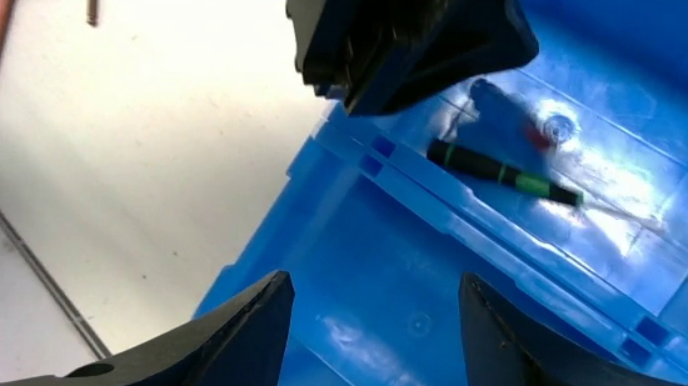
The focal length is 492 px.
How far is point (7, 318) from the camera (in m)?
0.425
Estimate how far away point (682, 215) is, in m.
0.283
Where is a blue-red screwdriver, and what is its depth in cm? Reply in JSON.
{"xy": [537, 135], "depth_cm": 31.0}
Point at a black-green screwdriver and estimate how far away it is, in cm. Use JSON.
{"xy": [502, 172], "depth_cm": 30.8}
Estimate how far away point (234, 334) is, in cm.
9.7
